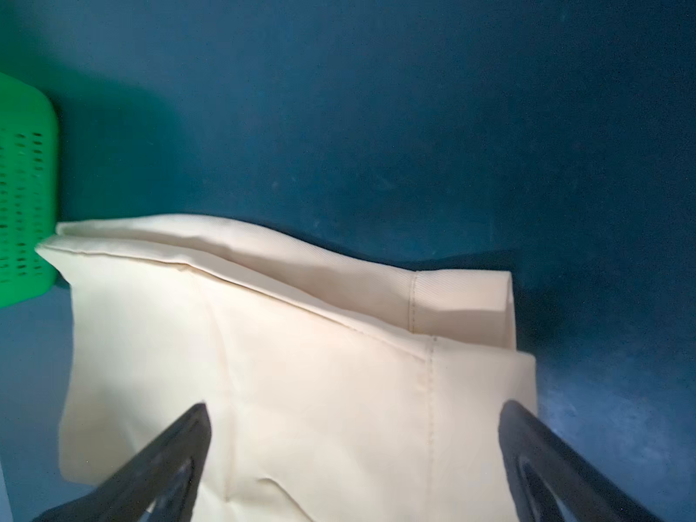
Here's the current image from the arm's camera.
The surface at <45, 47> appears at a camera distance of 11.7 in.
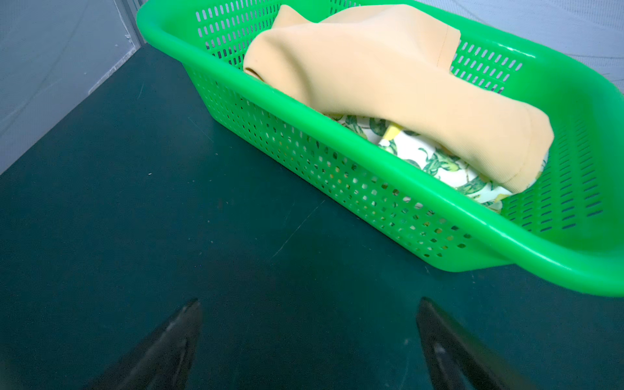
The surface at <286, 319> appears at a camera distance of 5.7 in.
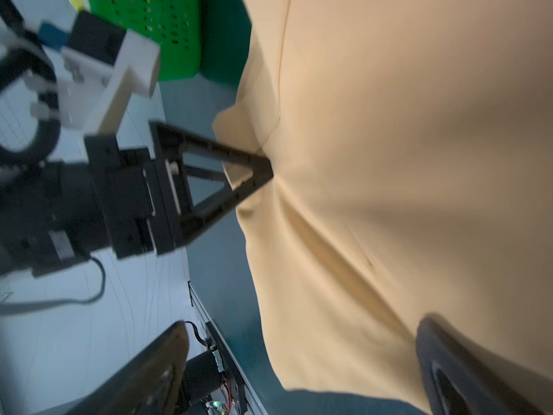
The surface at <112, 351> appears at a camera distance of 26.7 in.
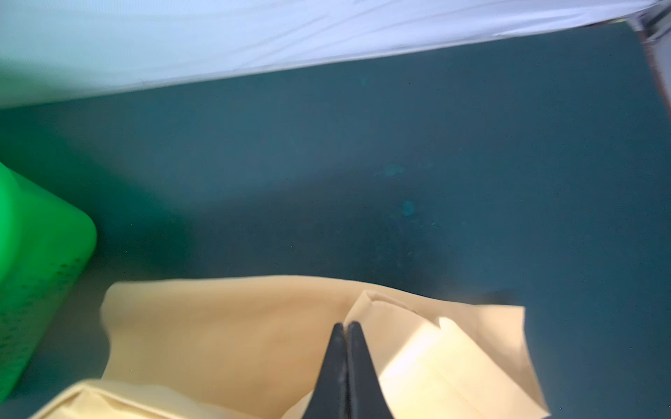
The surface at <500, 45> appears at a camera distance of 11.1 in.
